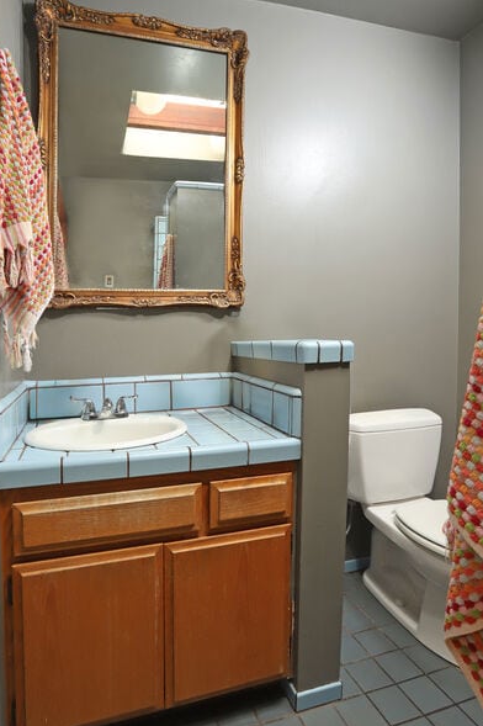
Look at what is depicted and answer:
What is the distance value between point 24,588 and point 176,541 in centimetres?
39

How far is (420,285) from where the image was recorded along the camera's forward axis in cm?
235

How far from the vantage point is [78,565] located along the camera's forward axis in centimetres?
122

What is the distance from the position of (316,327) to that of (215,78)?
1075mm

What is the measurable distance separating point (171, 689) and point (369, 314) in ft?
5.49

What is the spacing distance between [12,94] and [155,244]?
737 mm

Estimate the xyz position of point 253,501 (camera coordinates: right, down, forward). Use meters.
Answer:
(0.03, 0.40, 1.38)

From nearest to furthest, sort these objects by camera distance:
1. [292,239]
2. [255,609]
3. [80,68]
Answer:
[255,609], [80,68], [292,239]

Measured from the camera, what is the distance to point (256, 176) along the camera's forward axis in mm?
2034

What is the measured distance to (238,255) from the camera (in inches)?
78.3

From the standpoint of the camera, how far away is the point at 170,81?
189 centimetres

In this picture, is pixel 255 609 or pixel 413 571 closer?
pixel 255 609

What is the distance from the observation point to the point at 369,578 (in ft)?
7.04

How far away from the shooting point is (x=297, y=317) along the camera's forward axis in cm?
212

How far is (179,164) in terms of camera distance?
1902 mm

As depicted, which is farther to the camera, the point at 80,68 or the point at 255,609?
the point at 80,68

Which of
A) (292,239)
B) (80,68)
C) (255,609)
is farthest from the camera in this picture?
(292,239)

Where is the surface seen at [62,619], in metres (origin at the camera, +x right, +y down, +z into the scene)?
(-0.46, 0.65, 1.21)

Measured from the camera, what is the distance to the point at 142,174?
1843 millimetres

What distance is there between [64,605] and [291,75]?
2.13m

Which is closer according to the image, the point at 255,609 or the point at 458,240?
the point at 255,609

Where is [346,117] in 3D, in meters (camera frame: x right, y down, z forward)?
(0.47, -1.09, 2.18)

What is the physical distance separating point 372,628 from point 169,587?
1.00 m
